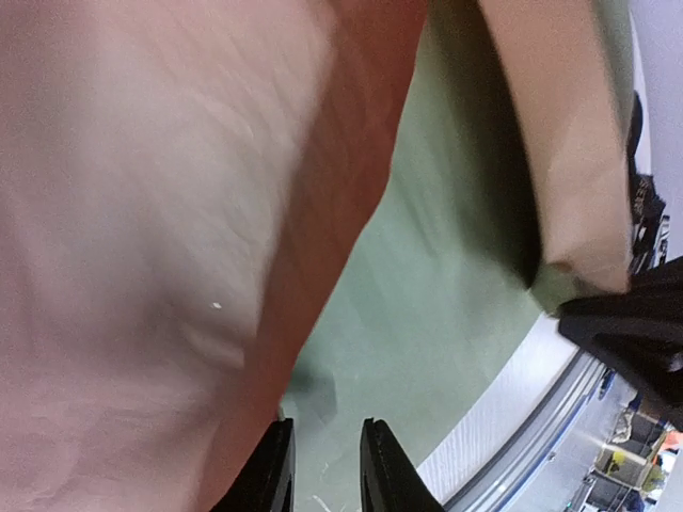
* **the surface at [83, 429] camera distance (cm):** 8
* **range the surface at [151, 21] to the surface at [15, 268] (cm):** 7
* **camera range to the surface at [299, 15] (cm):** 9
* **straight-line distance the surface at [346, 43] to the surface at [83, 429] (cm):** 14
* **the surface at [151, 21] camera depth (cm):** 8
* **range the surface at [200, 224] to the surface at [299, 15] (cm):** 7
* **farther one between the surface at [15, 268] and the surface at [537, 377]:** surface at [537, 377]
